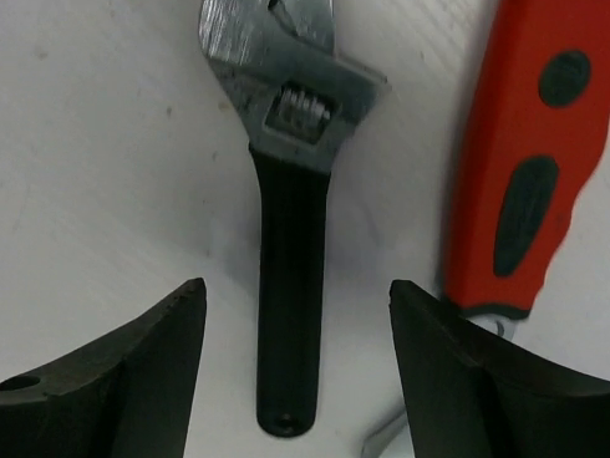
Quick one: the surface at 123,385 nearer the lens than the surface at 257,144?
yes
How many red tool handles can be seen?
There is one red tool handle in view.
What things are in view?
An adjustable wrench with a black handle, a tool with a red and black handle, a partly visible metal piece, a pale surface and two black gripper fingers are in view.
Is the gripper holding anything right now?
No, the gripper's fingers are open and not holding anything.
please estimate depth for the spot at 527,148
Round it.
12 centimeters
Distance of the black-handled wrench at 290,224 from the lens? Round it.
15 centimeters
